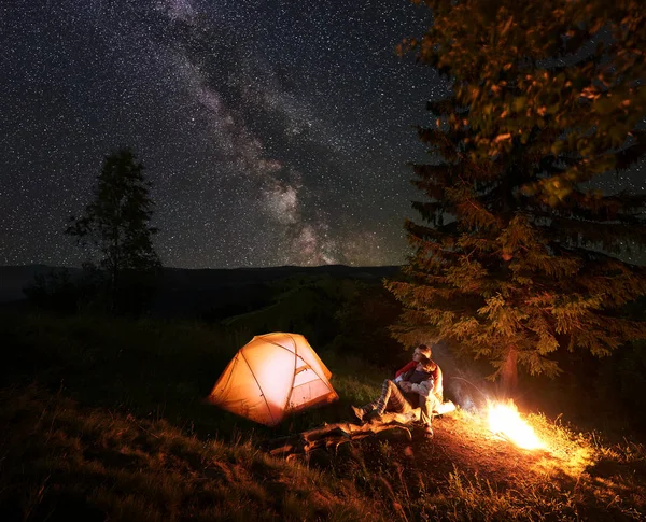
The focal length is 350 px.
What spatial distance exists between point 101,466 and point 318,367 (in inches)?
244

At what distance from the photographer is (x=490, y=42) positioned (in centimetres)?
339

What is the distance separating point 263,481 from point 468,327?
6.42 m

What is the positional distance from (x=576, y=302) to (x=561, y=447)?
3002 mm

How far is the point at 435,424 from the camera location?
7922 millimetres

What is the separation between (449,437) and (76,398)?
729 cm

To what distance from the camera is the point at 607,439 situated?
839 cm

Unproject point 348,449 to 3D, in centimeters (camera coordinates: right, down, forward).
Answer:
(46, 340, 638)

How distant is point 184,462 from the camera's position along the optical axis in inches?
184

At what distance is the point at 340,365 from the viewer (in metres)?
15.8

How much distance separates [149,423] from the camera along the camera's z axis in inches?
228

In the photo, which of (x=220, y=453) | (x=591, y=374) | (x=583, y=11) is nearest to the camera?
(x=583, y=11)

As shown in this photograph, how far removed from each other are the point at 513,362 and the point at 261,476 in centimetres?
770

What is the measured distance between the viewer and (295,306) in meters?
31.4

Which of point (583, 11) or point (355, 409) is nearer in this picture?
point (583, 11)

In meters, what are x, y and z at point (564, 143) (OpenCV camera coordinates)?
(2.10, -1.02, 3.06)

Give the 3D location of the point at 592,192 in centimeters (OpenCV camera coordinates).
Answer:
(243, -62, 318)

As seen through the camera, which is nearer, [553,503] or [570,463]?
[553,503]

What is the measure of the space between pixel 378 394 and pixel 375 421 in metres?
4.16

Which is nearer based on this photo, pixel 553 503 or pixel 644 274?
pixel 553 503

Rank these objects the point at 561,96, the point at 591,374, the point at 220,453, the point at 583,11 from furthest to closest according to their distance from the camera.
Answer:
the point at 591,374 → the point at 220,453 → the point at 561,96 → the point at 583,11

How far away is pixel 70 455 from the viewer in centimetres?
413

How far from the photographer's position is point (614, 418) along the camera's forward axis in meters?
17.3
